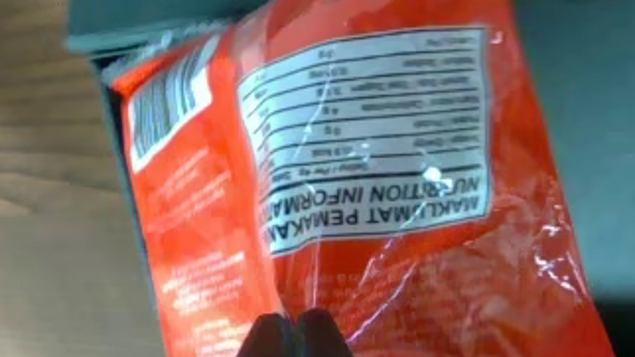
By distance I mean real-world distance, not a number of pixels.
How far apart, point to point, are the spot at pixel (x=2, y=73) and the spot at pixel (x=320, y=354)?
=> 257 mm.
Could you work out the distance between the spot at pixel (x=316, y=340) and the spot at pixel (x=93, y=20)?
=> 114 mm.
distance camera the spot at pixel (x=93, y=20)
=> 160 mm.
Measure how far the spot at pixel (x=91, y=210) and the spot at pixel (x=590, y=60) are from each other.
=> 217 mm.
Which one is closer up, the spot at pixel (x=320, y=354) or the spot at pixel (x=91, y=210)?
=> The spot at pixel (x=320, y=354).
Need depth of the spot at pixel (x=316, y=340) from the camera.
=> 83 mm.
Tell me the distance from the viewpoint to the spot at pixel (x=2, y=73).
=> 280 mm.
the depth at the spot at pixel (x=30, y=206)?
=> 305 mm.
